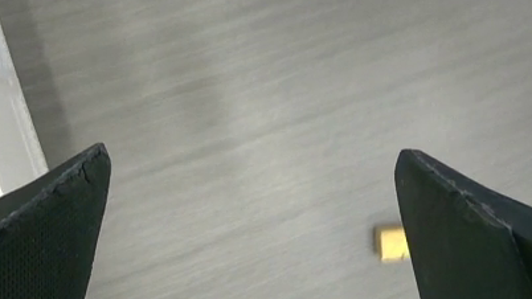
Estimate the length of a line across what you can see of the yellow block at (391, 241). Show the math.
Real span ≈ 2.6 cm
Edges: (389, 226), (395, 261)
Apparent span = sqrt((395 - 389)^2 + (261 - 226)^2) = 36 px
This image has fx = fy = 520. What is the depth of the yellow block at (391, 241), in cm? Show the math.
Depth = focal length * real span / apparent span = 520 * 2.6 / 36 = 37.6 cm
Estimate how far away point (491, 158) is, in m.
0.42
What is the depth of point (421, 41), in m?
0.41
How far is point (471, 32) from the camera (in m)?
0.41
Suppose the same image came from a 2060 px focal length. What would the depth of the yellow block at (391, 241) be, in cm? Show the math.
Depth = focal length * real span / apparent span = 2060 * 2.6 / 36 = 148.8 cm
